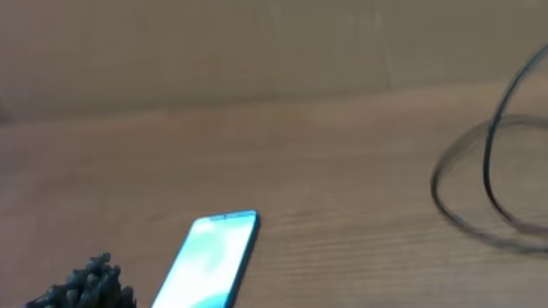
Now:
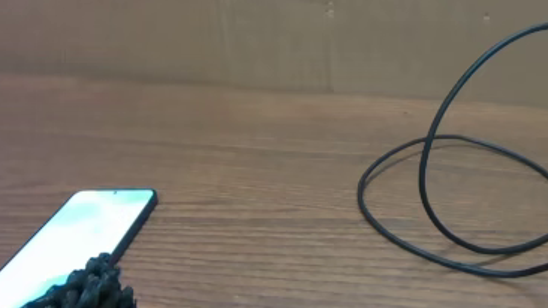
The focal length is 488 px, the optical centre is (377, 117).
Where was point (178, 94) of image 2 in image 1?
[256, 114]
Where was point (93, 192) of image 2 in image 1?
[207, 219]
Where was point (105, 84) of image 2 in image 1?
[191, 114]
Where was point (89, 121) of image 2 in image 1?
[187, 153]
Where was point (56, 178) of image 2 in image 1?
[173, 211]
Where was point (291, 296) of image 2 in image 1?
[389, 292]
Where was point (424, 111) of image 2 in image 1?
[481, 95]
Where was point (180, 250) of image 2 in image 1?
[290, 262]
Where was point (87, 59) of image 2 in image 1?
[172, 93]
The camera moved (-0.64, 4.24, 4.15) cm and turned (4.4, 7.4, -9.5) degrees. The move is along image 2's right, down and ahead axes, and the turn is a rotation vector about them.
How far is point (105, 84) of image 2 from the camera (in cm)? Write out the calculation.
In image 1: (191, 114)
Lens distortion: small
Corrected for the turn = (191, 114) rotated by (-4.4, -7.4, 9.5) degrees = (115, 114)
Shift in y = 114 - 84 = 30 px
Pixels from centre = 114 - 117 = -3 px
Depth = (focal length * move down - pixels from centre * move ahead) / shift = (488 * 4.24 - (-3) * 4.15) / 30 = (2069.12 - (-12.45)) / 30 = 2081.57 / 30 = 69.4 cm
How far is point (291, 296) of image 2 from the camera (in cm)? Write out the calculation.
In image 1: (389, 292)
Lens distortion: small
Corrected for the turn = (389, 292) rotated by (-4.4, -7.4, 9.5) degrees = (292, 332)
Shift in y = 332 - 296 = 36 px
Pixels from centre = 332 - 117 = 215 px
Depth = (focal length * move down - pixels from centre * move ahead) / shift = (488 * 4.24 - 215 * 4.15) / 36 = (2069.12 - 892.25) / 36 = 1176.87 / 36 = 32.7 cm
